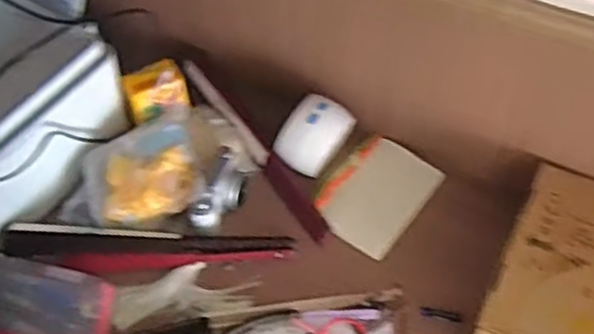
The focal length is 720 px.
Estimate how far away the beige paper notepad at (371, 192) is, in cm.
88.0
